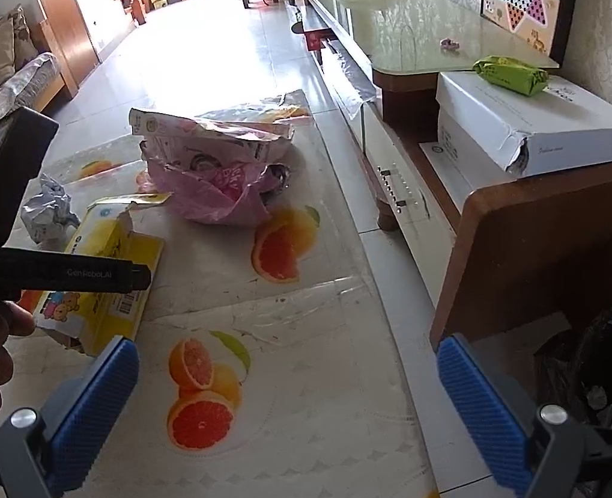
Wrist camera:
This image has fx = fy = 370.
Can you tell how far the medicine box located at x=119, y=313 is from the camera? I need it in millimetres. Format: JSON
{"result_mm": 232}
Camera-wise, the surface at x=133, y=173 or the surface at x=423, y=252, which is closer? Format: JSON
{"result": "surface at x=133, y=173"}
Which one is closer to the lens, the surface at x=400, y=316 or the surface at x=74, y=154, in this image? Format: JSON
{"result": "surface at x=74, y=154"}
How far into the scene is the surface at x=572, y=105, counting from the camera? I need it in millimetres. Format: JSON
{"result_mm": 426}
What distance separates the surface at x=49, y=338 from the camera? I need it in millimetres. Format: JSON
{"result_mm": 240}
